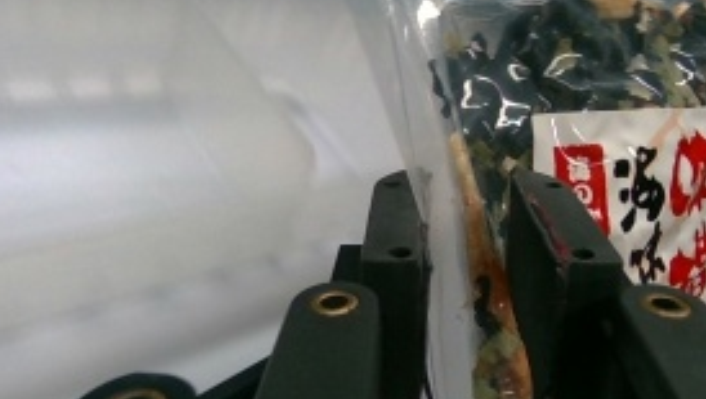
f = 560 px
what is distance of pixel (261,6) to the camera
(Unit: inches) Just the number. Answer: 12.4
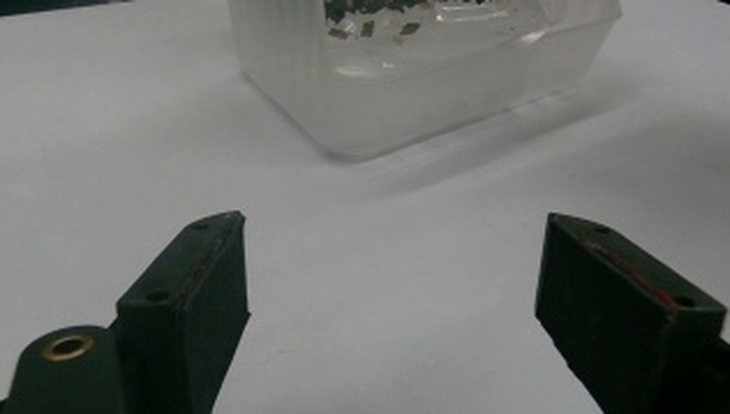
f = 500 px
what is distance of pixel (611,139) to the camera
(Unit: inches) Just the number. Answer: 12.4
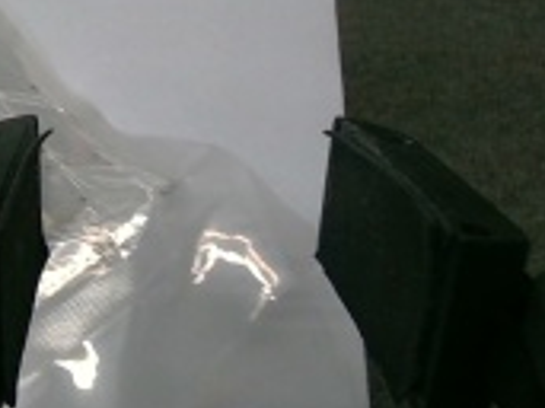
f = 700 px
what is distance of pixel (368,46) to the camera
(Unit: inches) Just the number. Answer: 44.9
